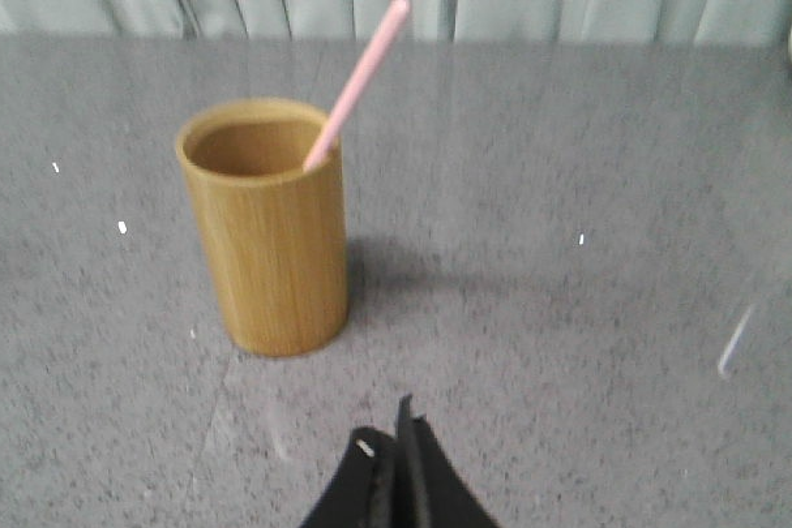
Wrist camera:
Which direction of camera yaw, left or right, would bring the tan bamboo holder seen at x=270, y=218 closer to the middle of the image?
Left
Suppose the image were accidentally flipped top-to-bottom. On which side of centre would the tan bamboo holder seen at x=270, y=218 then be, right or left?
Left
